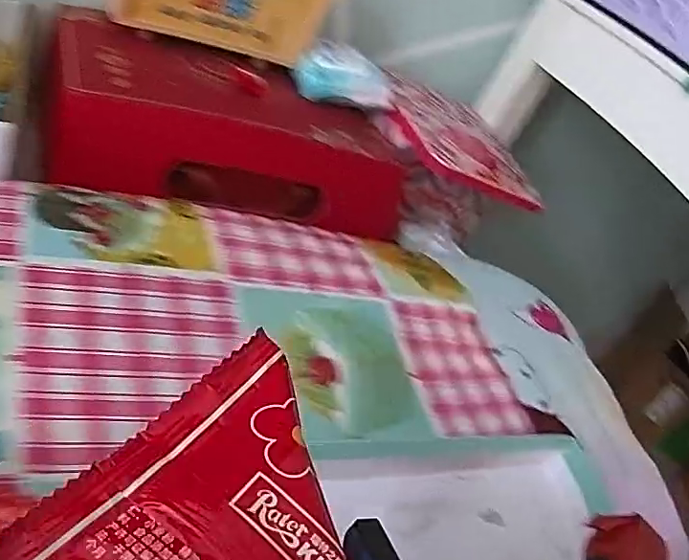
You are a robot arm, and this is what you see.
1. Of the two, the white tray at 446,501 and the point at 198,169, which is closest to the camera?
The white tray at 446,501.
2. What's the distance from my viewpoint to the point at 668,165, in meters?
0.566 meters.
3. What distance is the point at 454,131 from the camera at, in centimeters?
66.6 centimeters.
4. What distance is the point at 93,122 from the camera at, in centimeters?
40.2 centimeters.
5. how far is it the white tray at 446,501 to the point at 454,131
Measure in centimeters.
46.5 centimeters.
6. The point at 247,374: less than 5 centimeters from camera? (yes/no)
No.
